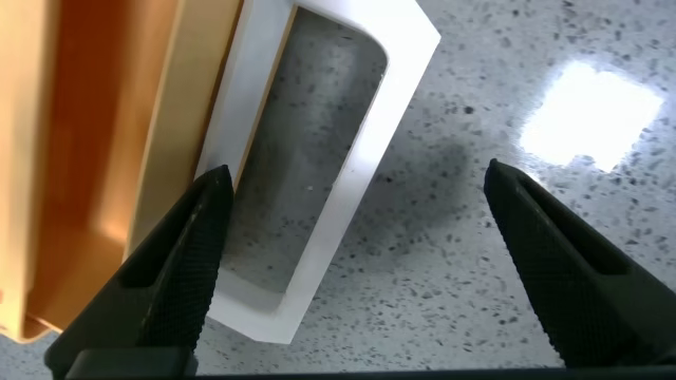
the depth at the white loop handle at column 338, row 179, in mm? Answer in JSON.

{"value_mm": 130}

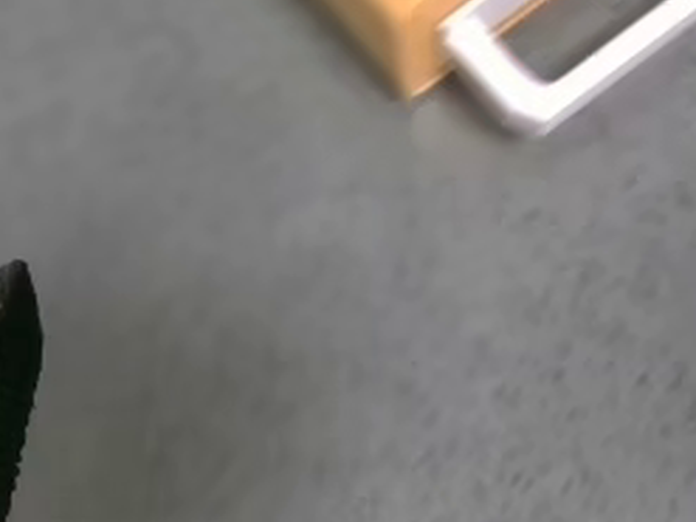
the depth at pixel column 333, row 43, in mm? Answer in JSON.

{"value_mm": 442}

